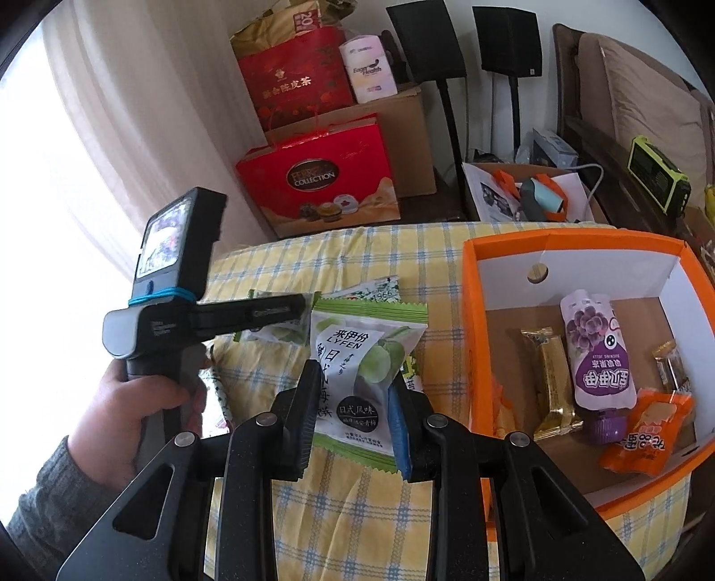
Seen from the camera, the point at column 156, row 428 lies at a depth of 10 centimetres.
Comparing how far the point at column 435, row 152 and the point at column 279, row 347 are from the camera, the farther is the point at column 435, row 152.
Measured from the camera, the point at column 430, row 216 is 59 centimetres away.
